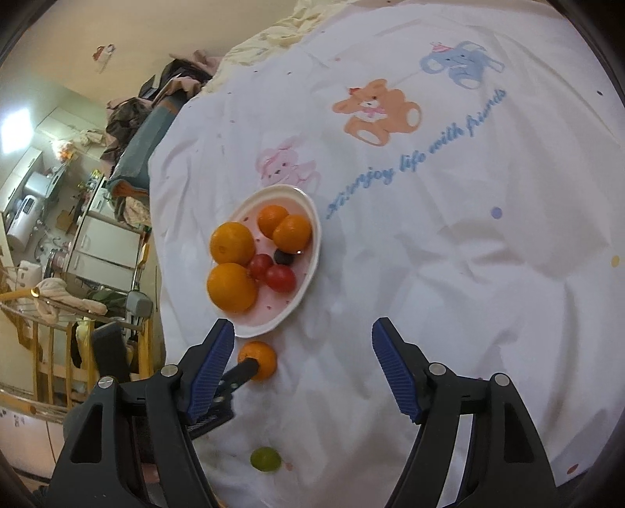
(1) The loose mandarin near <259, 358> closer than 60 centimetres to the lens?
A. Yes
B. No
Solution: A
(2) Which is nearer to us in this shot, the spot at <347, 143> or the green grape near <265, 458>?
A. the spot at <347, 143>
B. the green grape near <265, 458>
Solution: B
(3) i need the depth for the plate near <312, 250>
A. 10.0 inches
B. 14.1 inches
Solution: A
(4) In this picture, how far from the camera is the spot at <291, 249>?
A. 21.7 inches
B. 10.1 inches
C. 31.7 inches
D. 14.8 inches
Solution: B
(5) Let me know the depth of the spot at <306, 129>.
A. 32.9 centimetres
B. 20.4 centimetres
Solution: A
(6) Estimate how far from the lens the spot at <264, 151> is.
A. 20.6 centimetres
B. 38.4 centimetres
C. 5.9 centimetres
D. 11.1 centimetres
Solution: B
